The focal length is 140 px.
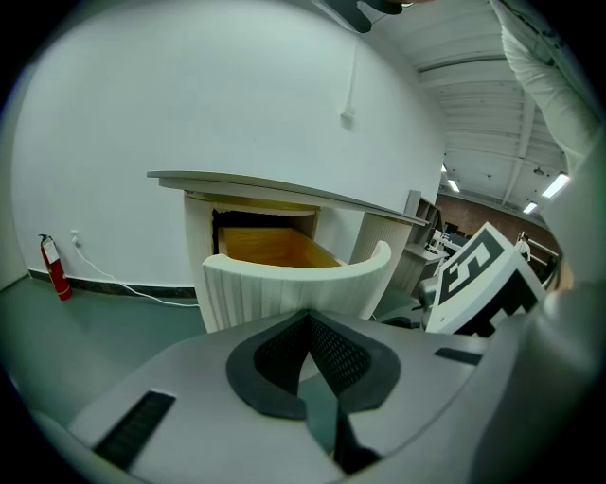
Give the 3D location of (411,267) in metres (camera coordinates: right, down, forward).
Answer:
(1.077, 0.267, 1.243)

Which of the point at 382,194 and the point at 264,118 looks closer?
the point at 264,118

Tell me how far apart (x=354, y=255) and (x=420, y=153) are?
143.8cm

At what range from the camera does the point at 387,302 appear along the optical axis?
3.656 feet

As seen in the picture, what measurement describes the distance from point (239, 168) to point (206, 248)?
54.5 centimetres

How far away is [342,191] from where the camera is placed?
92.9cm

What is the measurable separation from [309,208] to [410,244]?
67.30 inches

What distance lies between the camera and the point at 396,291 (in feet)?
4.175

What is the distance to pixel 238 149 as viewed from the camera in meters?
0.594

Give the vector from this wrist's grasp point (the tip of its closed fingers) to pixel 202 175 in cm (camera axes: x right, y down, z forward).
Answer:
(-11.9, -12.4, 1.7)

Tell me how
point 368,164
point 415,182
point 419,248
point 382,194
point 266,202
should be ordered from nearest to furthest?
point 266,202, point 368,164, point 382,194, point 415,182, point 419,248

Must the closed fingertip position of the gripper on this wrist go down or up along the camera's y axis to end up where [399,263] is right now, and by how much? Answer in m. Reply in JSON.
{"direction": "down", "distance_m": 0.187}

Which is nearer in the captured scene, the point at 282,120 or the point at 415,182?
the point at 282,120

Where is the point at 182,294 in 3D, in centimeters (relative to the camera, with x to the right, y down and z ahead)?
(-78.2, 34.3, 71.3)

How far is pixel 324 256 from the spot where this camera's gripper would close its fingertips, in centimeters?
18.9

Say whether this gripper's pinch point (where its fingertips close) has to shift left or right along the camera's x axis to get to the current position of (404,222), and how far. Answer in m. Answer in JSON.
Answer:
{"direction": "right", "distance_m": 0.486}

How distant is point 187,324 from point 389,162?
1.813 m

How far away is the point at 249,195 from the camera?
168 mm

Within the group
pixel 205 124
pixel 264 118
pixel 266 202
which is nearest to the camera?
pixel 266 202

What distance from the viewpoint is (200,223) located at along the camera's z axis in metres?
0.246

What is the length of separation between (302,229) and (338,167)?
2.179ft

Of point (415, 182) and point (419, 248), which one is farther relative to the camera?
point (419, 248)

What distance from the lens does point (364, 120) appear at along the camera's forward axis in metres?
0.781

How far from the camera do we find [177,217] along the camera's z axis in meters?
0.583

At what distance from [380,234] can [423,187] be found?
1.383 m

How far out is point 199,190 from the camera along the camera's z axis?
0.149 meters

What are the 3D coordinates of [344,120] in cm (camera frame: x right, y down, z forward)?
(24.9, -76.9, 73.4)
